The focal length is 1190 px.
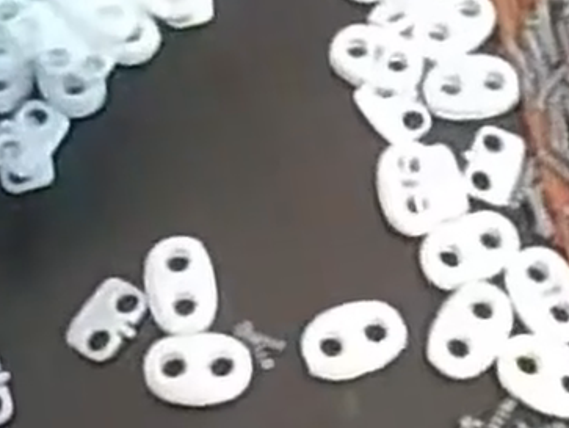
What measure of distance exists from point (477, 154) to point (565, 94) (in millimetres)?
26

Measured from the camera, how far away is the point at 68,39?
0.28 meters

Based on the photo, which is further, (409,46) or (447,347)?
(409,46)

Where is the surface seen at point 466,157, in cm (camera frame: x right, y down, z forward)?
(4.2, -1.3, 27.6)

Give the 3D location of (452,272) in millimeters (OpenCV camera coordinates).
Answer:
(37, 13, 263)

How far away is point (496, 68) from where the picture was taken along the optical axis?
0.929ft

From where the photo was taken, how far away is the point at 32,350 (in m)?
0.26

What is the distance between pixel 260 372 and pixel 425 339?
0.04 m

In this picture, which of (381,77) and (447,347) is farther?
(381,77)

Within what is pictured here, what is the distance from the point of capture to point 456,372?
255 mm

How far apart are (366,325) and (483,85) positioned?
6.6 centimetres

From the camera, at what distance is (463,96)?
28.1cm

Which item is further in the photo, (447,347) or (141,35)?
(141,35)

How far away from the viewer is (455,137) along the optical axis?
278mm

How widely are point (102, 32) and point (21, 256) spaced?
56mm

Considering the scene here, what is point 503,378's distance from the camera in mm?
255

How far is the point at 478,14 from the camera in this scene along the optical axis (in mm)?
289

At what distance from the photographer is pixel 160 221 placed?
0.27 metres

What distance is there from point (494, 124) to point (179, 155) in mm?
74

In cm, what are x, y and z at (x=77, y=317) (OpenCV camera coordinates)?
(-4.5, 2.3, 26.1)
